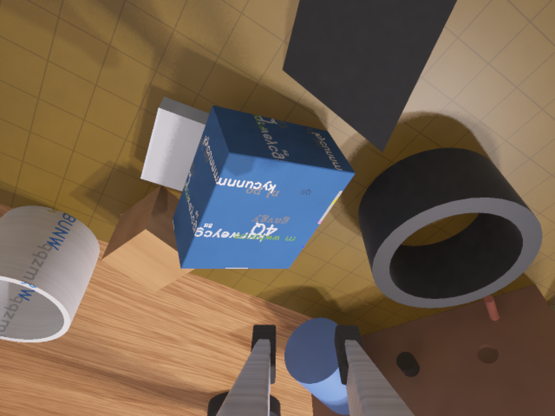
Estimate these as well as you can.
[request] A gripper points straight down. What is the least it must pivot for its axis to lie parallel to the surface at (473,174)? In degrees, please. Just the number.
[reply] 0
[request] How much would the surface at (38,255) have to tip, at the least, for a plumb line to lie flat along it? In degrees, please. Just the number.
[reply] 0
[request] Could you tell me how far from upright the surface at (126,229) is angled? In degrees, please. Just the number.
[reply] 0
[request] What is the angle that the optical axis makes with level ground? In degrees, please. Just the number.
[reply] 49
